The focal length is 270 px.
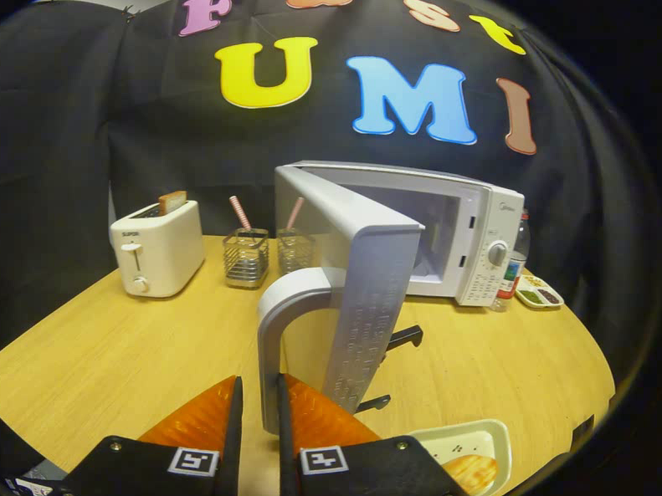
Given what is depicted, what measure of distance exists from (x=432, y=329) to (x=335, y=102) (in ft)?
2.142

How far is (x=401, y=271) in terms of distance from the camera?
115mm

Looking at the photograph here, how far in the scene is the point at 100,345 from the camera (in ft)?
0.867

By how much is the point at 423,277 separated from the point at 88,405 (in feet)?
1.757

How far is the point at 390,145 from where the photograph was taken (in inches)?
26.68

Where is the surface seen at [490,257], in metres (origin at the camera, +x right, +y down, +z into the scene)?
(0.265, 0.010, 0.396)

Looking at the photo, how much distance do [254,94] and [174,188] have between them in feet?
1.353

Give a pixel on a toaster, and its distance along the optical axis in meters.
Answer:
(156, 248), 0.380 meters

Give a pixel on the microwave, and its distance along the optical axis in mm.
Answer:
(473, 234), 402 mm

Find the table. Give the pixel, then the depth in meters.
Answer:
(96, 351), 0.251 meters

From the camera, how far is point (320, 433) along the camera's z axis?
3.15 inches

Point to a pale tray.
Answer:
(473, 440)

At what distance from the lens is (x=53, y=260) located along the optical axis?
483mm

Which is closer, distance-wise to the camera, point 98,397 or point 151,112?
point 98,397

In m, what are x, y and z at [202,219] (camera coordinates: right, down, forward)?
(-0.384, -0.106, 0.767)

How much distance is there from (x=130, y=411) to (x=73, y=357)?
157 mm

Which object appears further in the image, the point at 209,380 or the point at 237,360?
the point at 237,360

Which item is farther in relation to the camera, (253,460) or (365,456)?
(253,460)

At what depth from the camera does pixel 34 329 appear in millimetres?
244

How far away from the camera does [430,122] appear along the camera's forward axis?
0.638m

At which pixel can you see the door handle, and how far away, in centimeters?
(278, 327), 12.3 centimeters

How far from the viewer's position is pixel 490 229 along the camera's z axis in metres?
0.378
